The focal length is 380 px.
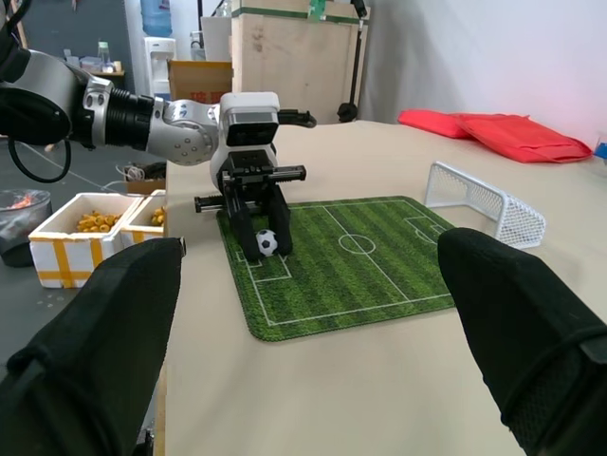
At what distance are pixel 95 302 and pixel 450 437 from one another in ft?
0.56

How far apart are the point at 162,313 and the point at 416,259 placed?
0.881 feet

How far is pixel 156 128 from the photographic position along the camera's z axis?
366 millimetres

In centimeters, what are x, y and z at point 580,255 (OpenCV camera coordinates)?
(26.2, 2.7, 34.4)

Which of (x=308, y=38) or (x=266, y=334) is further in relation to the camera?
(x=308, y=38)

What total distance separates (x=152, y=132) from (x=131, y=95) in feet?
0.13

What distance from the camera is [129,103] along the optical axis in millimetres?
358

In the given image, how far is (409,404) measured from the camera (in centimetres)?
18.8

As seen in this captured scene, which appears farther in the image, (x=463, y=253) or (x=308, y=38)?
(x=308, y=38)

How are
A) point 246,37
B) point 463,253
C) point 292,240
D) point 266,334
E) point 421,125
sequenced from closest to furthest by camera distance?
point 463,253 → point 266,334 → point 292,240 → point 421,125 → point 246,37

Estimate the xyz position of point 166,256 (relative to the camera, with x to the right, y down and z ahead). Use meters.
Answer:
(-0.032, 0.007, 0.090)

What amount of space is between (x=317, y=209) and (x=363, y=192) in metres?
0.09

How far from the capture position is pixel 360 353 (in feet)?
0.72

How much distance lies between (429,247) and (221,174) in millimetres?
201

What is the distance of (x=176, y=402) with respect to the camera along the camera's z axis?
18.3cm

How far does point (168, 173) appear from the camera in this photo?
18.97 inches

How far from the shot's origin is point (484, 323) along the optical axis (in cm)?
7.9

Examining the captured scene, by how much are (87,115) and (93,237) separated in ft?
3.81

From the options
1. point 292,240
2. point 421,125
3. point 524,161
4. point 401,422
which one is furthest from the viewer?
point 421,125

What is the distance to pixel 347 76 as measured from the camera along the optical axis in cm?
124.4

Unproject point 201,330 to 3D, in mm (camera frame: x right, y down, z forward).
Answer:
(-61, 64, 230)

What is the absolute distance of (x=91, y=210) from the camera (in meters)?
1.70

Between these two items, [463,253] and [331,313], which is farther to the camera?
[331,313]
